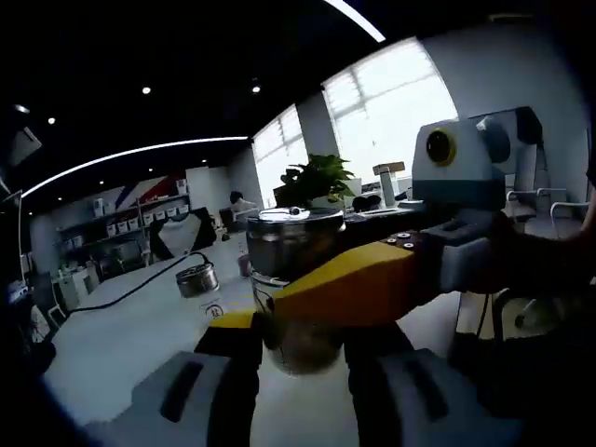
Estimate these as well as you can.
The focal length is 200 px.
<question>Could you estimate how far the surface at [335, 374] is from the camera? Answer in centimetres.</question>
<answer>~11.3 cm</answer>
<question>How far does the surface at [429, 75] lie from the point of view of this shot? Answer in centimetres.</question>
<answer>~142.2 cm</answer>
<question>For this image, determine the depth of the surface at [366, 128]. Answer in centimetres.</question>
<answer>~228.4 cm</answer>
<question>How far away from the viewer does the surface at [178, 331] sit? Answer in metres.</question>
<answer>~0.196 m</answer>
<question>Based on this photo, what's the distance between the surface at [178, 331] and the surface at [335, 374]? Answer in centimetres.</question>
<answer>~21.5 cm</answer>
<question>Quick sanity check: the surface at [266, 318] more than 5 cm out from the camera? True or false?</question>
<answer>True</answer>
